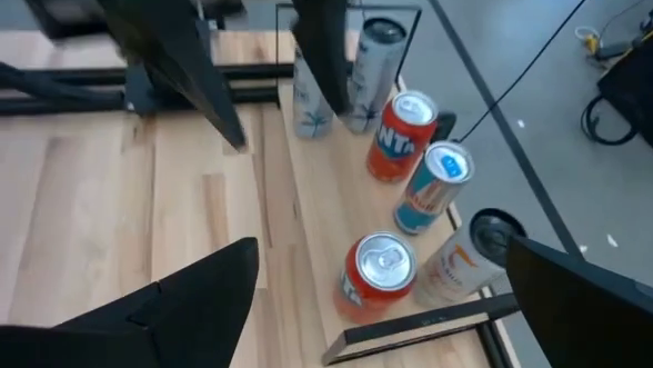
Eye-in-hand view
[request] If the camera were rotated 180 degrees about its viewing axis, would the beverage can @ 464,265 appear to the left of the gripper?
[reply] yes
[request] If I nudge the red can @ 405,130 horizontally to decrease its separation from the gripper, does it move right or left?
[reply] left
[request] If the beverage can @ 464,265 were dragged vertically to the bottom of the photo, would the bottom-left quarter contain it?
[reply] no
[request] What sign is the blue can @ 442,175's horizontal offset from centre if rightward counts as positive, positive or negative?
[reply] positive
